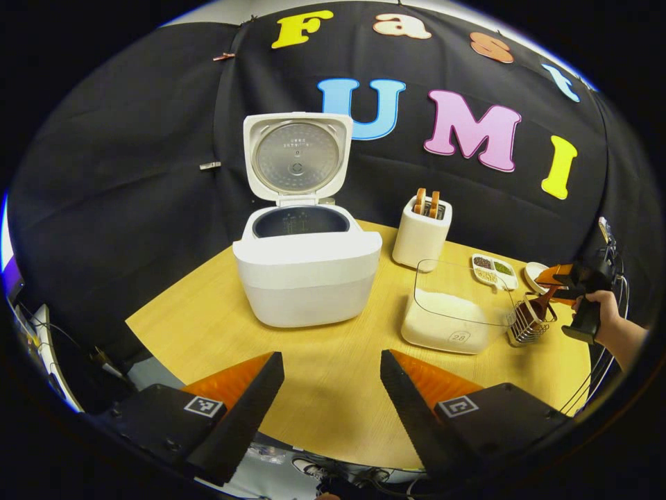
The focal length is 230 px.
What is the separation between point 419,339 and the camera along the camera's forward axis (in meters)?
0.34

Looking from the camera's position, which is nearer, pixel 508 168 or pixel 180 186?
pixel 508 168

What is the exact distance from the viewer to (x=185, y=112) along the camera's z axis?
592mm

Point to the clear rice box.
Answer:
(456, 317)

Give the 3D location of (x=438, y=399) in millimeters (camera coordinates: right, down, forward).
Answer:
(51, 80, 73)

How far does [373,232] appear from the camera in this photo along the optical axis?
0.34m

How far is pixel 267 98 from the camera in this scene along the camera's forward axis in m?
0.67

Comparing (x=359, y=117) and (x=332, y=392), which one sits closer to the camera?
(x=332, y=392)

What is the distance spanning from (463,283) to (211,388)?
1.893 ft

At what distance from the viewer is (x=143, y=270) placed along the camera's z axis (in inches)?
26.72

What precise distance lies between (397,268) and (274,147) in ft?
1.48

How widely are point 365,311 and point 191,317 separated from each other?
367 mm

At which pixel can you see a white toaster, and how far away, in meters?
(422,233), 0.493 meters

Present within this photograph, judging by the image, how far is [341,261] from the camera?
0.940 ft

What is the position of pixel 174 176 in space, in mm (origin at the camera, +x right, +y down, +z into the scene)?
(-656, -352, 702)

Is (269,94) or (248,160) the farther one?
(269,94)

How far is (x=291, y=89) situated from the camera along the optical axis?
2.121ft

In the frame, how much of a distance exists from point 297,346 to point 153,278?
2.701 feet

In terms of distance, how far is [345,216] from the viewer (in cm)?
47.4

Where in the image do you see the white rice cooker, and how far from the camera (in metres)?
(306, 278), 0.291 metres

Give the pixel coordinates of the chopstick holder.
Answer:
[528,322]
